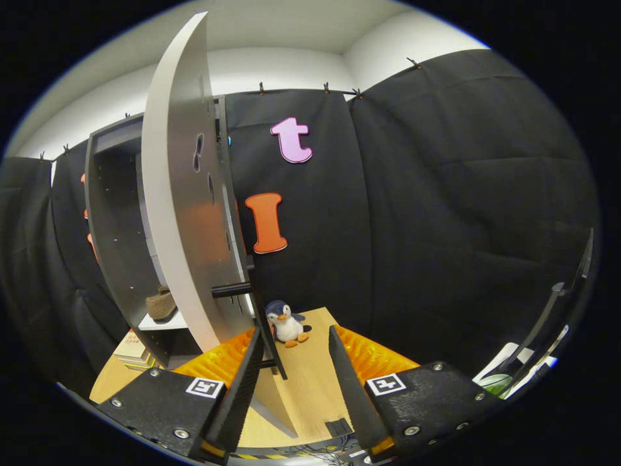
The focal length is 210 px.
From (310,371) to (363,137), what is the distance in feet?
3.957

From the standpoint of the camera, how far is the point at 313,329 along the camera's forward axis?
0.809 meters

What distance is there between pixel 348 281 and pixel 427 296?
0.434 metres

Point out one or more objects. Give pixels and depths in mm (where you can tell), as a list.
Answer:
- toy penguin (285, 323): 715 mm
- brown shoe (161, 304): 403 mm
- door (183, 213)
- shoe cabinet (115, 213): 396 mm
- wooden bench (306, 382): 492 mm

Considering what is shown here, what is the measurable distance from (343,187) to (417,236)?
44.5 centimetres

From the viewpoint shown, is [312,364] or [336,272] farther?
[336,272]

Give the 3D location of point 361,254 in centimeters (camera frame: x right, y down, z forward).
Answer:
(27.2, 12.5, 109.0)

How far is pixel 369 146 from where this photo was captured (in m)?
0.985

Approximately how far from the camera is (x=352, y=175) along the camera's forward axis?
1024 mm

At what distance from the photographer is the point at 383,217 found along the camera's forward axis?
1.032 meters

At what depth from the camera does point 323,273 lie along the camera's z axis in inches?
42.25

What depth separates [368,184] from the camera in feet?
3.428

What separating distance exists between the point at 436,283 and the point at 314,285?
0.608 meters

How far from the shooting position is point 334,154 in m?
0.991

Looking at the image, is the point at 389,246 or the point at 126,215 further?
the point at 389,246

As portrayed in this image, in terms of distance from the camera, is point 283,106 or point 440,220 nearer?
point 440,220

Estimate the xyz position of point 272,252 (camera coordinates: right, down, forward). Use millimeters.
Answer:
(-183, 109, 1011)

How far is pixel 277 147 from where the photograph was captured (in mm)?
935
